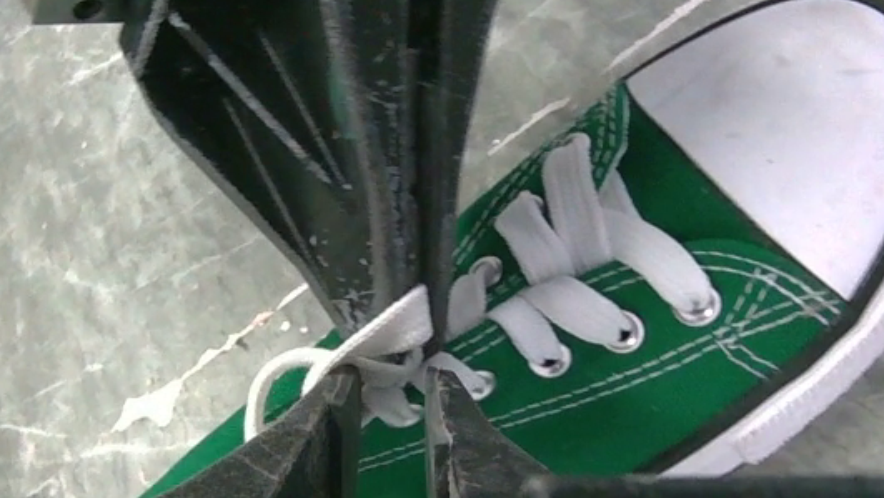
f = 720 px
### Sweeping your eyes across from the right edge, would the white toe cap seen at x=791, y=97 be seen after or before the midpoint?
Before

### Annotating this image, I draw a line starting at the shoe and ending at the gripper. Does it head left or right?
Left

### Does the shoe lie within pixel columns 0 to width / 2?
No

